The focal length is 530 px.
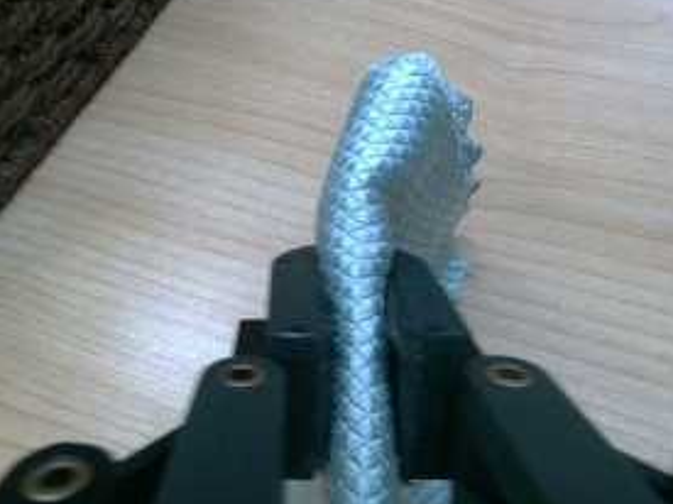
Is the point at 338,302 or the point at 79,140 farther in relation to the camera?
the point at 79,140

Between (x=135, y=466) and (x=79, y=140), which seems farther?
(x=79, y=140)

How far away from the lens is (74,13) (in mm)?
170

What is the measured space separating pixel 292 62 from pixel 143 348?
0.117 m

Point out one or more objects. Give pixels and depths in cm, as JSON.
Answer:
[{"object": "cloth", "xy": [382, 231], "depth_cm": 9.7}]

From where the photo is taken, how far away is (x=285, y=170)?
0.171 meters

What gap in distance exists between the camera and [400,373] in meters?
0.081

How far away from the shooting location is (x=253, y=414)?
0.062 meters

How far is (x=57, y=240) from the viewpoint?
0.512 ft

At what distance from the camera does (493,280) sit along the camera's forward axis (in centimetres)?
15.3

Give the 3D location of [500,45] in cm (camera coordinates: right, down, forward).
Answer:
(6.0, -7.7, 20.2)

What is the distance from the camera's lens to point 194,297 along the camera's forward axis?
0.486ft

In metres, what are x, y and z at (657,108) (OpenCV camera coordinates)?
(0.108, -0.048, 0.187)

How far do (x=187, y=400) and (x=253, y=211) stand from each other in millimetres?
59

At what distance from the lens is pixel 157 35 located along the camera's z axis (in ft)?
0.667

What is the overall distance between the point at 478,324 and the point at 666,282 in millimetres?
55

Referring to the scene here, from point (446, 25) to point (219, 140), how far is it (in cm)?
10.0

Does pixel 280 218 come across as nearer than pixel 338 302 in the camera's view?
No
